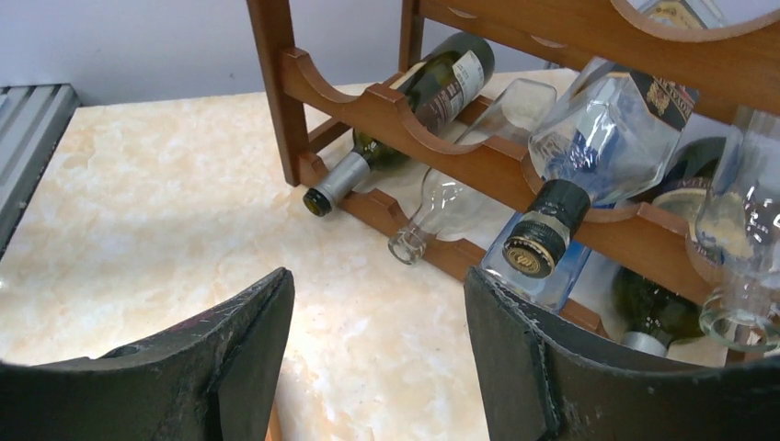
Q1. What forward distance along the tool axis separates the fingertips from the dark green bottle seen at 659,314? Round it.
A1. 5 centimeters

Q2. Robot self-check: advance 13 centimeters in gripper direction; still short of the wine rack seen at 564,31?
A2. No

Q3. how far forward must the claw go to be level with the scalloped rail seen at 615,231
Round it.
A3. 6 centimeters

Q4. Give me the side offset to the wine rack seen at 564,31, measured from the fingertips. Round it.
A4. Right by 8 centimeters

